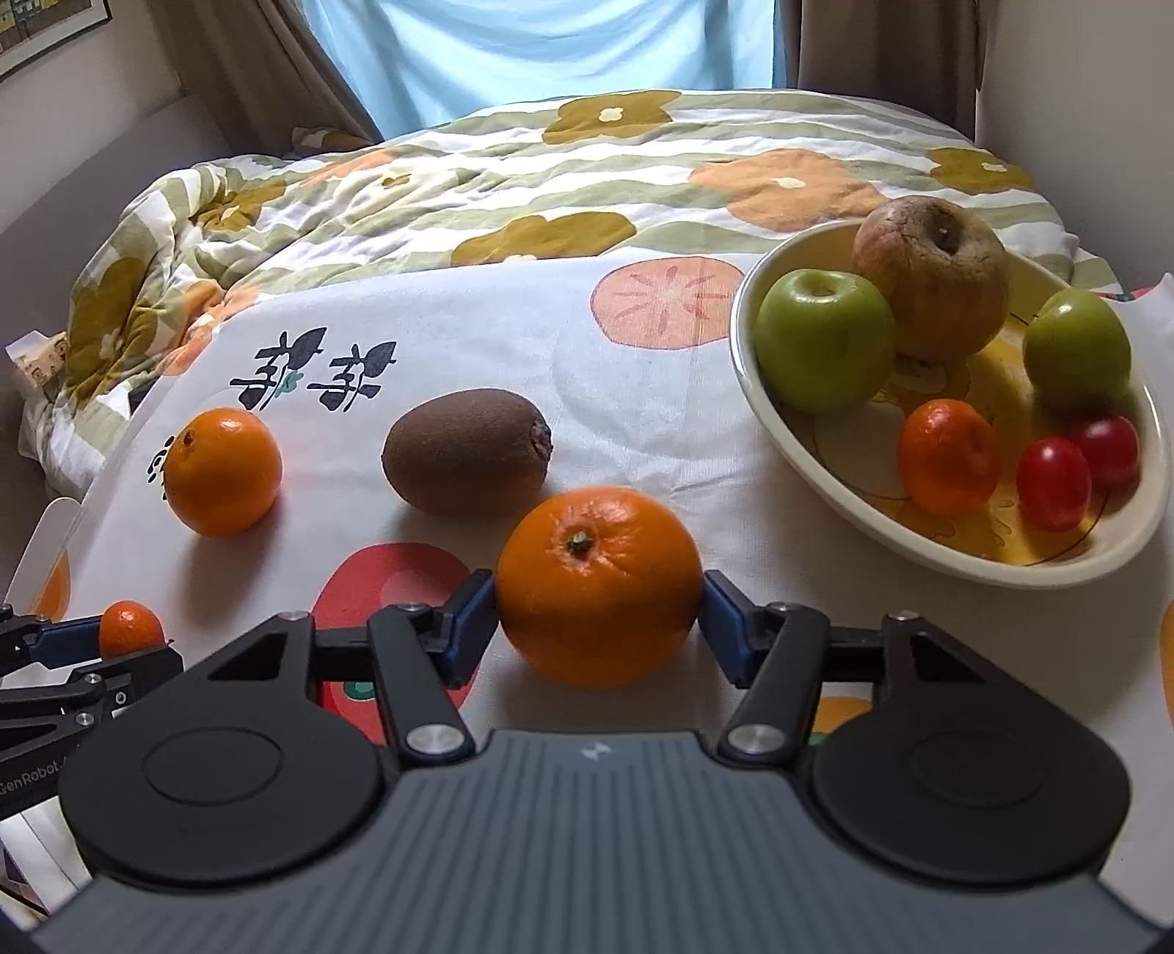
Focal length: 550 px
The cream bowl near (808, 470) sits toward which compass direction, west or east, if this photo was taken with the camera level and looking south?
west
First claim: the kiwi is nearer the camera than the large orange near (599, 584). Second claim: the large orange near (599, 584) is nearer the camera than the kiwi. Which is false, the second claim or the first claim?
the first claim
